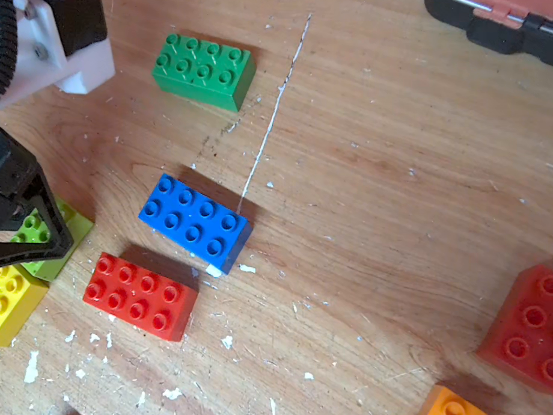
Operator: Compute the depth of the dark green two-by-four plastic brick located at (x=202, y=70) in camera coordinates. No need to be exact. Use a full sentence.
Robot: Along the camera's viewing axis, the dark green two-by-four plastic brick located at (x=202, y=70) is 27 cm out.
